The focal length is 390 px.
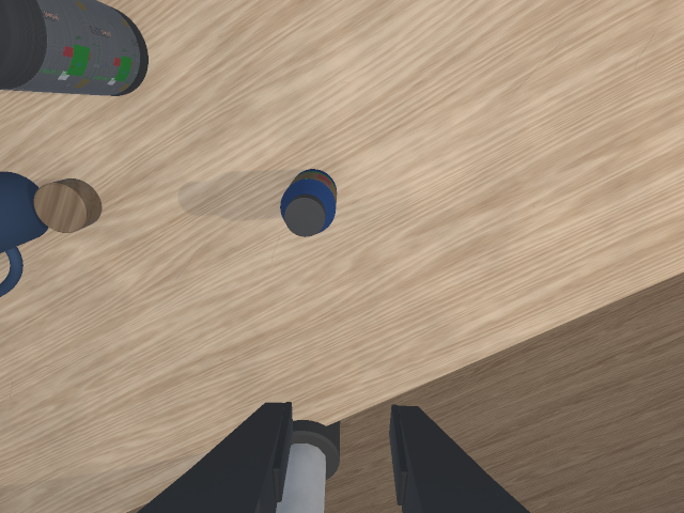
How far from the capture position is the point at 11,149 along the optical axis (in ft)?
1.171

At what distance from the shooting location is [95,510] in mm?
527

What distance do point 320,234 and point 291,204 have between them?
106 mm

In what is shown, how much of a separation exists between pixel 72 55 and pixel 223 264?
0.211 m

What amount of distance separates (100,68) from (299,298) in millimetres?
257

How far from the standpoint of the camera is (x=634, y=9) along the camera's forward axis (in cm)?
31.6

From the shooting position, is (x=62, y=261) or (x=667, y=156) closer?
(x=667, y=156)

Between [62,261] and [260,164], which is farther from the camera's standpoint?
[62,261]

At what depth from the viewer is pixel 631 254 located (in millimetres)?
392

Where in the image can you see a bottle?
[309, 203]

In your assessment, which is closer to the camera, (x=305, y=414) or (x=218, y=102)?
(x=218, y=102)

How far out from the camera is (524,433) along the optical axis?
1.362 m

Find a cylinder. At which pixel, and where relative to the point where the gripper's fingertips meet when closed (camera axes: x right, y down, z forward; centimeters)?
(67, 205), offset (-24.7, -9.9, 22.2)

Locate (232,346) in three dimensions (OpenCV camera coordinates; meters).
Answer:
(-0.123, 0.101, 0.433)

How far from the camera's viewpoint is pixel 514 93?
1.112ft

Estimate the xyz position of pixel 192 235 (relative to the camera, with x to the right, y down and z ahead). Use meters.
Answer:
(-0.149, -0.021, 0.386)

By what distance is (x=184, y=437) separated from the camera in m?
0.480

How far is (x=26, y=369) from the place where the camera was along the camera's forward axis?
0.445 meters

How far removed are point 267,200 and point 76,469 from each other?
0.446 m
